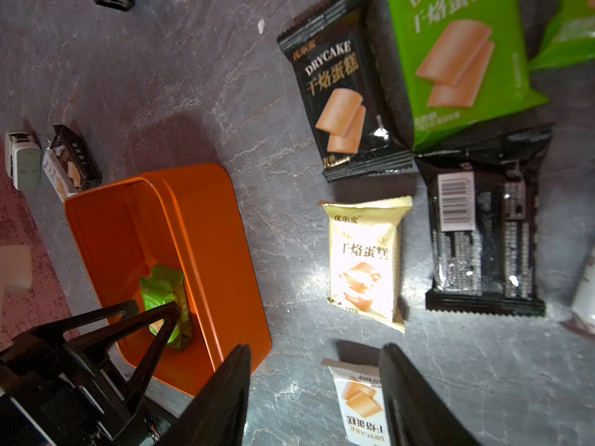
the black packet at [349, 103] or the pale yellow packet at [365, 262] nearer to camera black packet
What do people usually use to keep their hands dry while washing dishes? Rubber gloves
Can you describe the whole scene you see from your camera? Several wrapped snack packets in black, green, pale yellow and white lie on a grey, marbled surface. An orange plastic container on the left has a green packet inside it, and dark gripper fingers show along the lower edge. Another black gripper reaches in over the container from the left.
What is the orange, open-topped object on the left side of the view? A plastic bin
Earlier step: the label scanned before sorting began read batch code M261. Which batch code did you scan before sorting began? M261
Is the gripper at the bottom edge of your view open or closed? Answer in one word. Open
